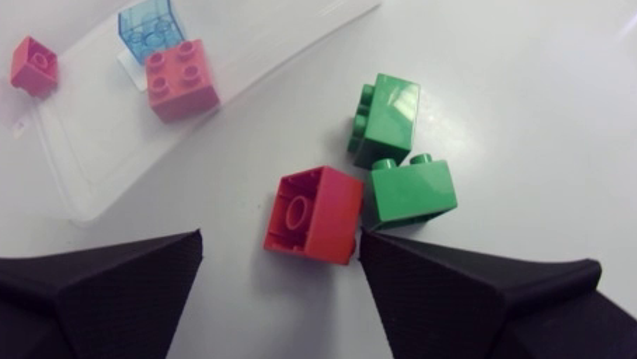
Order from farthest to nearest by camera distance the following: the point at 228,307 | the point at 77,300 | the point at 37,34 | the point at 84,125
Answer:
the point at 37,34
the point at 84,125
the point at 228,307
the point at 77,300

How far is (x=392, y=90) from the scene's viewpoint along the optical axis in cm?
12.5

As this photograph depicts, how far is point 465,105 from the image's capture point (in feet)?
0.526

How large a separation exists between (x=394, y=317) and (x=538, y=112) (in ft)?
0.529

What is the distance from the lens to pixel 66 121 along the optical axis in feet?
0.483

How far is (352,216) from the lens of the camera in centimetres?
11.2

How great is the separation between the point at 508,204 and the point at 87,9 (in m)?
0.318

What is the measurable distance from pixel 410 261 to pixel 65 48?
25.2cm

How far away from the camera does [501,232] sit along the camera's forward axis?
14.1cm

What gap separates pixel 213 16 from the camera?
0.171 metres

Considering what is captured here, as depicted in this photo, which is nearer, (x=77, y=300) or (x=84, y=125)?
(x=77, y=300)

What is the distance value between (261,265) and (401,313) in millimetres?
71

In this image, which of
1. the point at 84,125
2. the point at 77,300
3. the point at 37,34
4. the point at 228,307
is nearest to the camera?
the point at 77,300

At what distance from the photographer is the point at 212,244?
134 millimetres

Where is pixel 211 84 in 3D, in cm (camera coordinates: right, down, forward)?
(-4.8, -4.3, 13.4)

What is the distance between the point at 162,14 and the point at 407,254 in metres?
0.157

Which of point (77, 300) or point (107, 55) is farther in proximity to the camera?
point (107, 55)

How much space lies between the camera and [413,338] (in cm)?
7.3

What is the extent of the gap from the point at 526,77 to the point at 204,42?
0.678ft

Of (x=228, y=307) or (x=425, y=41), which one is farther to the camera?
(x=425, y=41)

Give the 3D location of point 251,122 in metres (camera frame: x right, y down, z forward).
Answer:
(-0.032, -0.028, 0.152)

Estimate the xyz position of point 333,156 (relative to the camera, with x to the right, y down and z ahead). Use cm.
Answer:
(0.7, -1.1, 14.8)

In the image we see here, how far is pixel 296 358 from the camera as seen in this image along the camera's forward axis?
0.400ft
